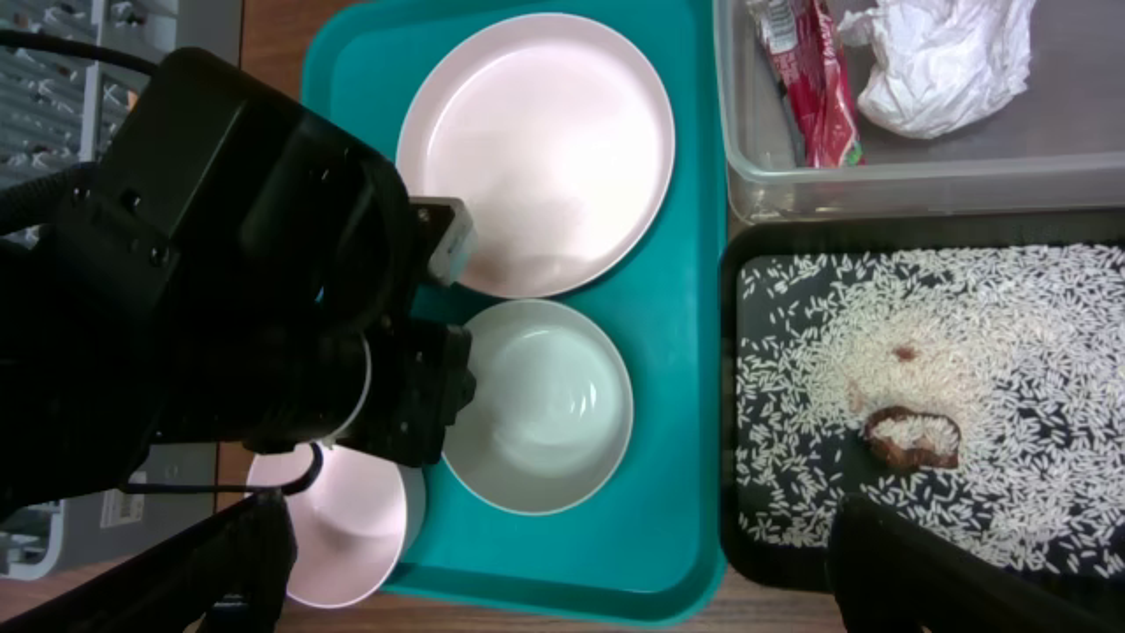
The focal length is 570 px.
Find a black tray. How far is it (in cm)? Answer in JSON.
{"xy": [786, 568], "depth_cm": 31.5}
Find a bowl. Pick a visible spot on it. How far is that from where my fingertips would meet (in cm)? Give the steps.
Where the fingertips would meet: pixel (556, 524), depth ≈ 9.5 cm
Bowl: pixel (537, 440), depth ≈ 36.3 cm
Forward = object depth − fingertip depth = 36.3 − 9.5 = 26.8 cm
Right of the fingertips ≈ -1.3 cm
Down from the fingertips ≈ 4.5 cm
Distance = √(forward² + right² + down²) = √(26.8² + (-1.3)² + 4.5²) = 27.2 cm
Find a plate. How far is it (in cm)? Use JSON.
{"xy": [537, 138], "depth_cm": 38.0}
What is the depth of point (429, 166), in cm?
40.0
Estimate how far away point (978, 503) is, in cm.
29.5
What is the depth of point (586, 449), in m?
0.35
